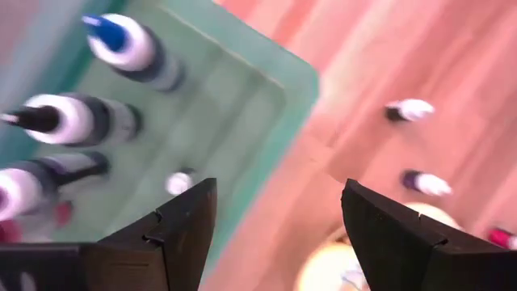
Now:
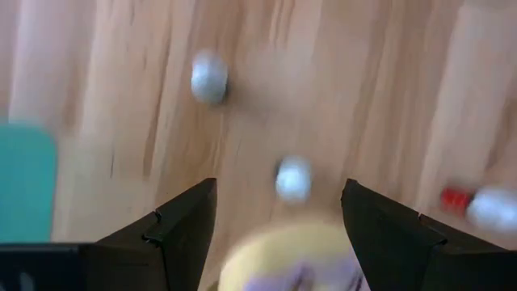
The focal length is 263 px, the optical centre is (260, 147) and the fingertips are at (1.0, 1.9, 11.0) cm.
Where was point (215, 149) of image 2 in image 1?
[379, 147]
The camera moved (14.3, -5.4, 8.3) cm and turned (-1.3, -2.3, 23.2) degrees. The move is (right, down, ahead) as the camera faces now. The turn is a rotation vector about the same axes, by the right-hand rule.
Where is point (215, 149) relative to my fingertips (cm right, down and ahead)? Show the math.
Match in image 1: (379, 147)
Lens distortion: small
Corrected for the turn = (379, 147) rotated by (1.3, 2.3, -23.2) degrees = (381, 91)
Disparity in x = 381 - 215 = 166 px
Pixels from centre = 381 - 260 = 121 px
Depth = (focal length × move right - pixels from centre × move ahead) / disparity = (263 × 14.3 - 121 × 8.3) / 166 = (3760.9 - 1004.3) / 166 = 2756.6 / 166 = 16.6 cm
Right of the camera = (x - centre x) × depth / focal length = (215 - 260) × 16.6 / 263 = -2.8 cm
Down from the camera = (y - centre y) × depth / focal length = (149 - 147) × 16.6 / 263 = 0.1 cm
From the fingertips = (right, down, depth) - fingertips = (-2.8, 0.1, 16.6) - (1.0, 1.9, 11.0) = (-3.8, -1.8, 5.6) cm
Between the fingers? no
